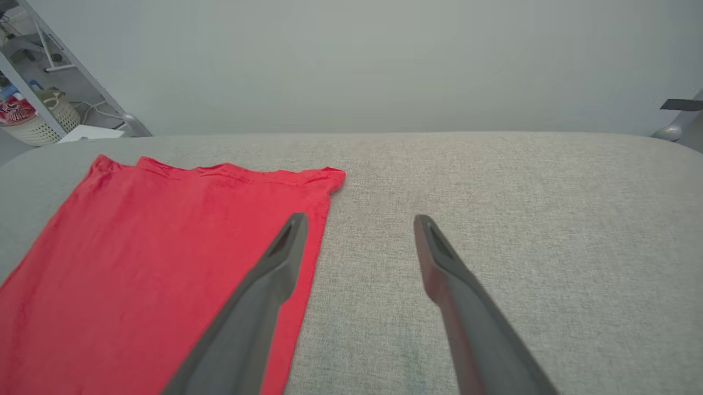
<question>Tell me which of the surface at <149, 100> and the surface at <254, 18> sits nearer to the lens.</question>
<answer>surface at <254, 18></answer>
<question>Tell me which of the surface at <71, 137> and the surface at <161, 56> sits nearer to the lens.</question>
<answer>surface at <161, 56></answer>
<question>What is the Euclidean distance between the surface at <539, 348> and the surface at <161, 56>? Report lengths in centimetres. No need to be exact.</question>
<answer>72</answer>
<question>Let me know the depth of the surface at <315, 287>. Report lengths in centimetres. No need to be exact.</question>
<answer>21</answer>
